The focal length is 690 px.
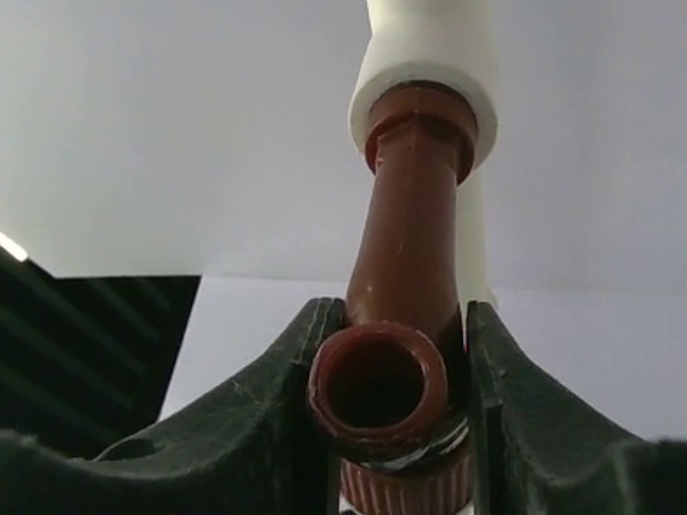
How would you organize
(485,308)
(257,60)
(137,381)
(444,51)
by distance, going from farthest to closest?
1. (137,381)
2. (257,60)
3. (444,51)
4. (485,308)

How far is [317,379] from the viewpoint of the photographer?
10.4 centimetres

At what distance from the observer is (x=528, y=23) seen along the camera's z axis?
22.23 inches

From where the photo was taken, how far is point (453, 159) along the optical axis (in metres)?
0.155

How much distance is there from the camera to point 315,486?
0.332 ft

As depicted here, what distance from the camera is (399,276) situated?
12.3 cm

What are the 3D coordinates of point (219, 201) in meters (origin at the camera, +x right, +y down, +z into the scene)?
(-0.160, -0.074, 0.925)

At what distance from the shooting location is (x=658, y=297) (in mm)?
940

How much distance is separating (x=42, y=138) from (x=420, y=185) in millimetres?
829

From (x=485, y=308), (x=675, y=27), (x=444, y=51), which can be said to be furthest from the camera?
(x=675, y=27)

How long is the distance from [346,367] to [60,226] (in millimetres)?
1053

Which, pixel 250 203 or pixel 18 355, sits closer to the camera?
pixel 250 203

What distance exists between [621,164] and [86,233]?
78.3 centimetres

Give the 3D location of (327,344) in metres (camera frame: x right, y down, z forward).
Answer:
(-0.002, 0.014, 0.111)

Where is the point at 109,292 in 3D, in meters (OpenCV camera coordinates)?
(-0.903, 0.133, 2.808)

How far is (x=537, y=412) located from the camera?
0.278 feet

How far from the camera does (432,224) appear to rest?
13.3cm

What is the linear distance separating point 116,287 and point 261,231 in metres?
2.009

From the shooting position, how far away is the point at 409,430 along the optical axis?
0.105 meters

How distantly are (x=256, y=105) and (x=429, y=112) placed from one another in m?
0.602

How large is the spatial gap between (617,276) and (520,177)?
0.269 meters

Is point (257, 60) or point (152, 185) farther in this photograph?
point (152, 185)

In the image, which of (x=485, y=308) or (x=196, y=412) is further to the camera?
(x=485, y=308)
